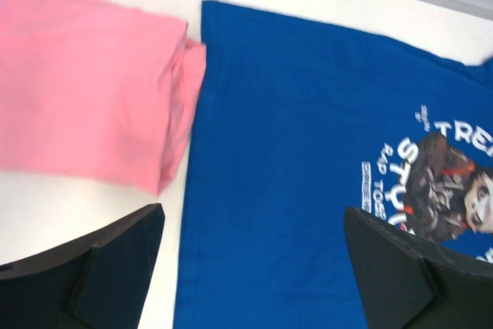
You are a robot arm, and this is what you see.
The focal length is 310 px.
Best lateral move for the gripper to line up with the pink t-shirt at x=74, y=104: left.
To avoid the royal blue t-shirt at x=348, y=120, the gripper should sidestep left.
